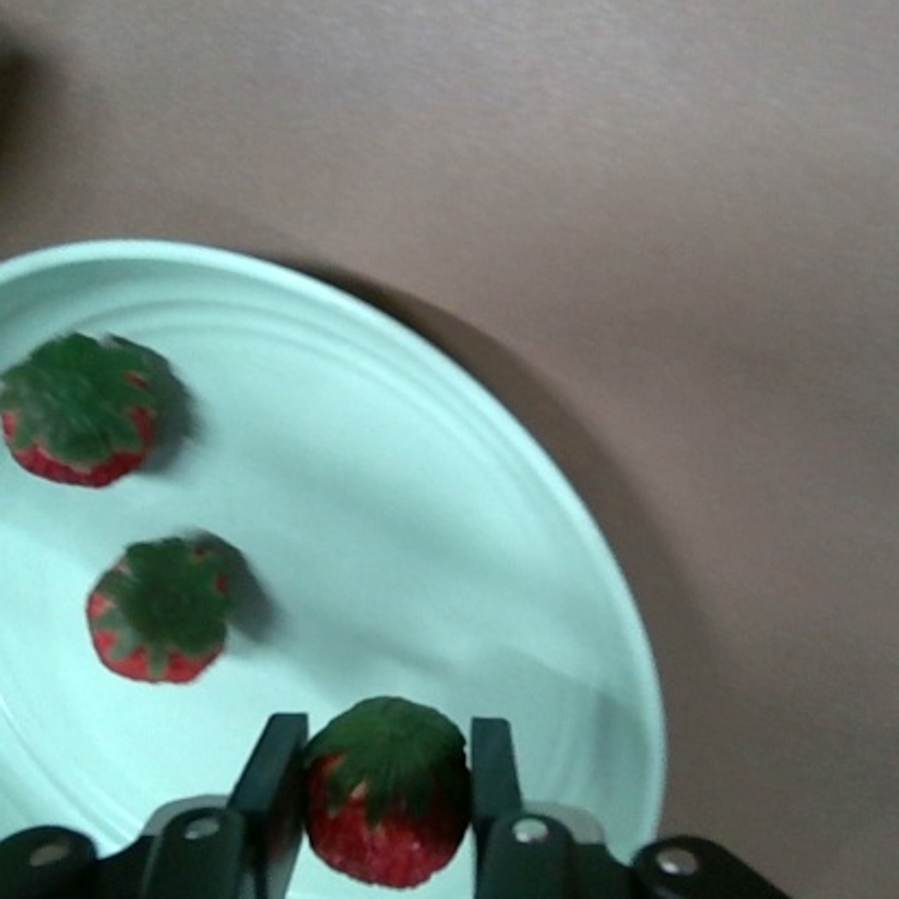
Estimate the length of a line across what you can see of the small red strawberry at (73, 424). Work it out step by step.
True span ~ 3.0 cm
Edge pixels: (66, 481), (84, 337)
Span in pixels = sqrt((84 - 66)**2 + (481 - 337)**2) = 145 px
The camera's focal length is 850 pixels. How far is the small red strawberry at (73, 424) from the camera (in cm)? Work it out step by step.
Distance = focal length * true span / span in pixels = 850 * 3.0 / 145 = 17.6 cm
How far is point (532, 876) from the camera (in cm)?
10.6
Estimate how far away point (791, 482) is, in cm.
16.0
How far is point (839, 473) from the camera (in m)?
0.16
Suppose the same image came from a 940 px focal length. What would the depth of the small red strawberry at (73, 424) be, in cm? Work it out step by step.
Distance = focal length * true span / span in pixels = 940 * 3.0 / 145 = 19.4 cm
